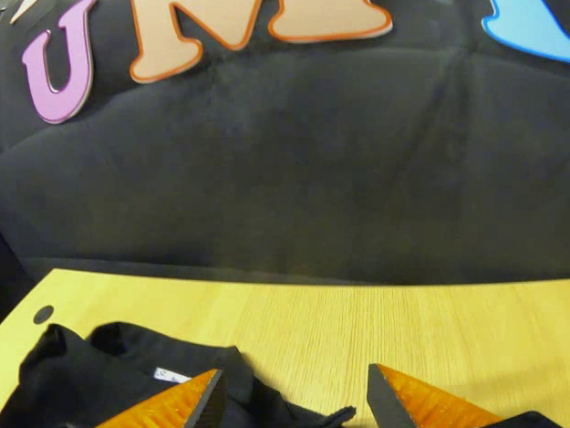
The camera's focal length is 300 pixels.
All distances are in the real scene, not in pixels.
### How much distance lies between the spot at pixel (38, 201) and the spot at pixel (217, 349), point to point? No need to be exact. Write numbers in words.
Six hundred five millimetres.

### Quick one: how much further out is the spot at pixel (142, 165) than the spot at pixel (193, 340)? No need to be exact. Write numbers in words.
One hundred thirty-six millimetres.

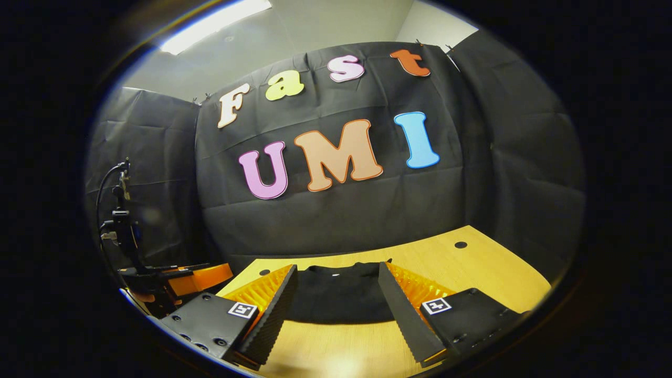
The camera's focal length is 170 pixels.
### How much distance lies between the spot at pixel (256, 125) and the spot at pixel (321, 95), point to point? No need to be exact. Write numbers in words.
Three hundred seventy-seven millimetres.

